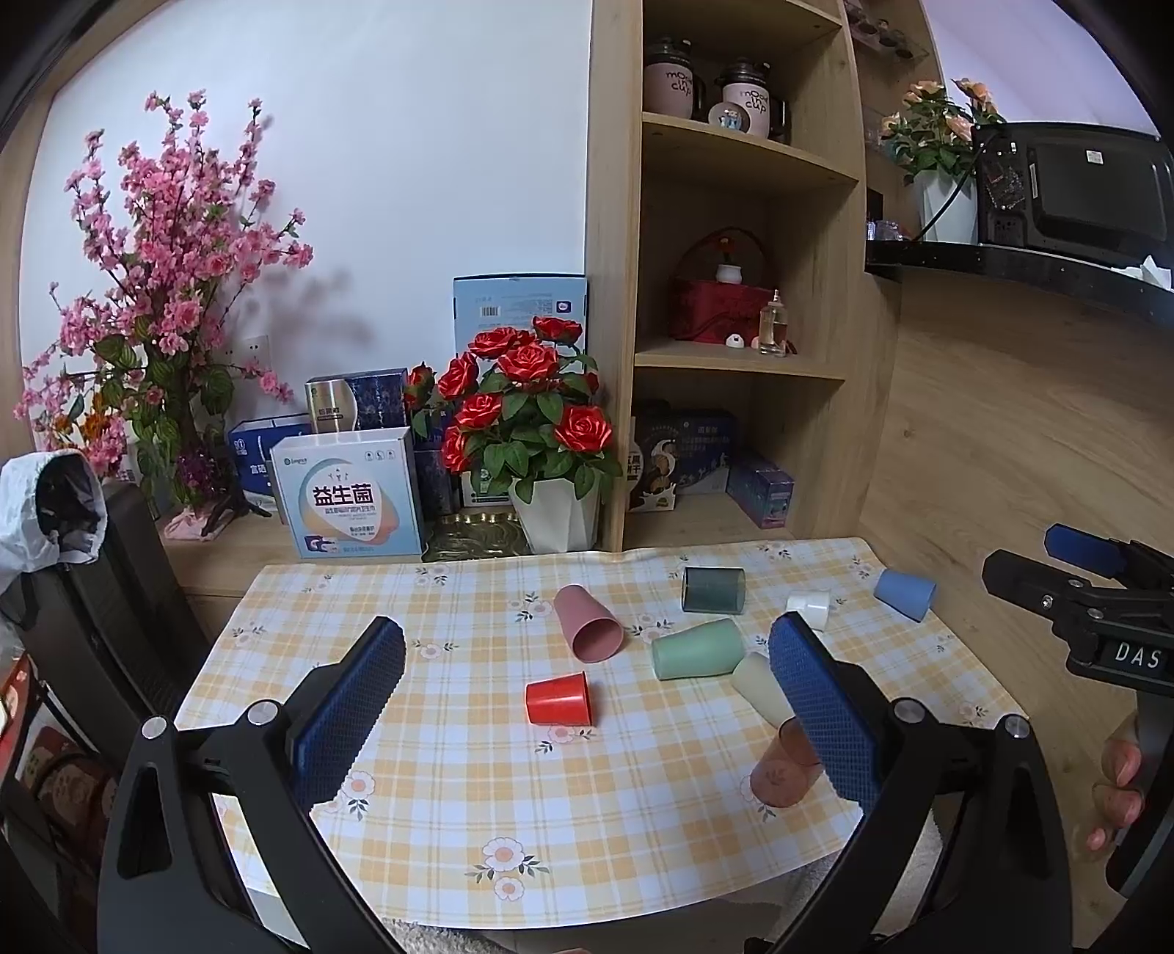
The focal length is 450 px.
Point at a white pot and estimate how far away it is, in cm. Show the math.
Location: (556, 521)
Endpoints: (519, 518), (598, 512)
Size in pixels = sqrt((598 - 519)^2 + (518 - 512)^2) = 79 px
Physical size: about 13.4 cm
Distance = focal length * physical size / size in pixels = 450 * 13.4 / 79 = 76.3 cm
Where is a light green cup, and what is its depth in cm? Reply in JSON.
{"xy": [711, 647], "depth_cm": 51.2}
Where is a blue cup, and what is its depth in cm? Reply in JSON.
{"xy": [910, 594], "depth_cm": 59.7}
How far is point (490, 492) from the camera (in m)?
0.69
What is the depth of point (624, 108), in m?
0.49
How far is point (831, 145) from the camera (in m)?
0.58
